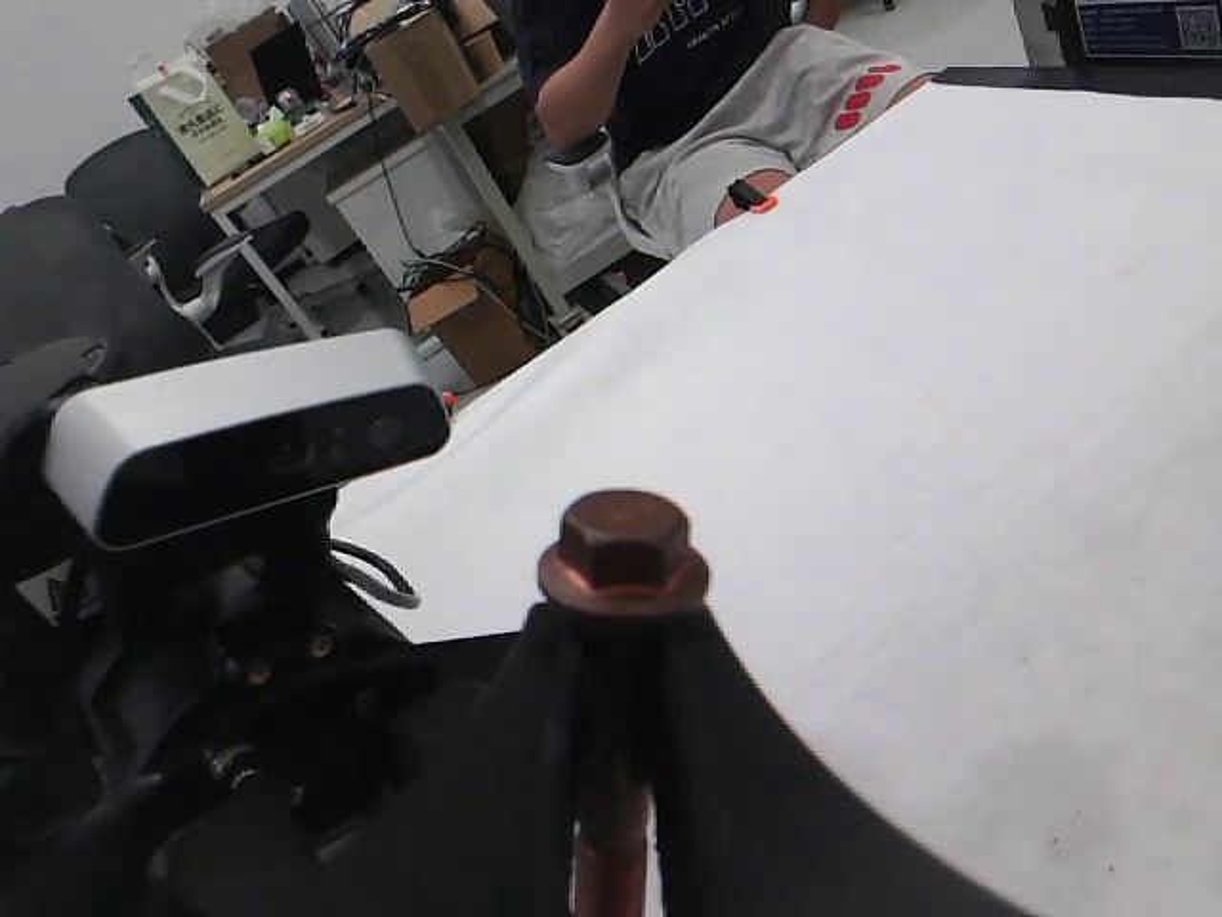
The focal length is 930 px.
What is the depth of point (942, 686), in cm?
31.7
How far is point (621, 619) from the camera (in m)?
0.098
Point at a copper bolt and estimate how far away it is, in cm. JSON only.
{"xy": [621, 562], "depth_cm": 10.0}
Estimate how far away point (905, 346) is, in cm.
47.6
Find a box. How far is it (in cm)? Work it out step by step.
Location: (422, 67)
Endpoints: (387, 92), (460, 51)
Size in the image = √((460 − 387)² + (92 − 51)²) = 84 px
Real size ≈ 18.2 cm
Depth = focal length × real size ÷ size in the image = 930 × 18.2 ÷ 84 = 201.5 cm
